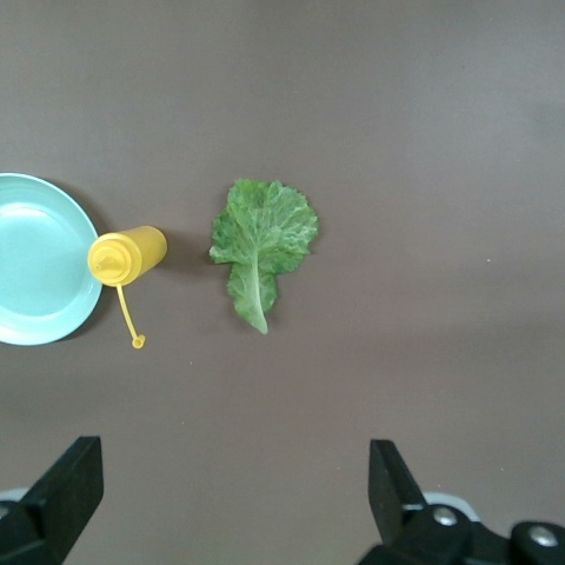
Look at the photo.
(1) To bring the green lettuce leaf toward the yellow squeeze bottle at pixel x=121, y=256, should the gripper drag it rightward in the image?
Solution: No.
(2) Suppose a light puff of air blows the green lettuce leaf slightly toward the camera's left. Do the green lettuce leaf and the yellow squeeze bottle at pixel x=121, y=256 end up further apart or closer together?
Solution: Closer together.
